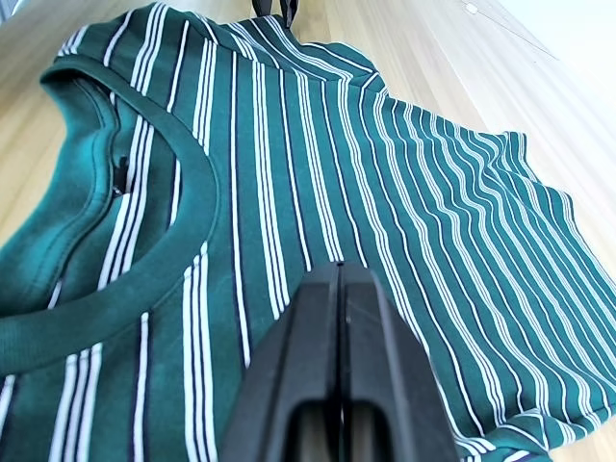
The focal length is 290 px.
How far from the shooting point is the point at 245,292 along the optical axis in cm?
14.9

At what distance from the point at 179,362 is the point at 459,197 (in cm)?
24.7

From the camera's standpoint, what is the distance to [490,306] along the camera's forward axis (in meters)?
0.204

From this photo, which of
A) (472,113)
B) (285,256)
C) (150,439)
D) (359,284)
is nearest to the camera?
(359,284)

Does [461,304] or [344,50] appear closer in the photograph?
[461,304]

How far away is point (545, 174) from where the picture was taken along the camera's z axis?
0.351 meters

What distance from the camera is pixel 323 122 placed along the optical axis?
246 mm

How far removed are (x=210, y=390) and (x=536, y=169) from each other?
0.414 metres

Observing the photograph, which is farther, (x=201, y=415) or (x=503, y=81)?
(x=503, y=81)

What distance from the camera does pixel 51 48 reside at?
18.3 cm

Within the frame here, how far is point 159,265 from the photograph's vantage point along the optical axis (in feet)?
0.457

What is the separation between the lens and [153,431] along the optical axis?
0.109 m

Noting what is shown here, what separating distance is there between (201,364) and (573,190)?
0.449 meters

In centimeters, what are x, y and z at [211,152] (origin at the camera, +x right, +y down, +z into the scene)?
(-6.5, -6.1, 18.6)

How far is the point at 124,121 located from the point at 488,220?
28.2 cm

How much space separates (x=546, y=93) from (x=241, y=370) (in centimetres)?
67.1

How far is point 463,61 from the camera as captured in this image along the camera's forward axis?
17.97 inches

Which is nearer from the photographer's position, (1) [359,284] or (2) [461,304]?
(1) [359,284]

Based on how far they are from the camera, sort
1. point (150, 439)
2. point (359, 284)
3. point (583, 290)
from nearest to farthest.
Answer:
point (359, 284) → point (150, 439) → point (583, 290)

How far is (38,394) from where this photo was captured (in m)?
0.100

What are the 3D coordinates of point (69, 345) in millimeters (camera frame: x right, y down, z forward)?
(-92, 37, 110)

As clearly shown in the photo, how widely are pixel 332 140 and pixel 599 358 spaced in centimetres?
26.2

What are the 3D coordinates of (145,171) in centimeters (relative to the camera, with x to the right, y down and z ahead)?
(-9.1, -4.2, 15.9)
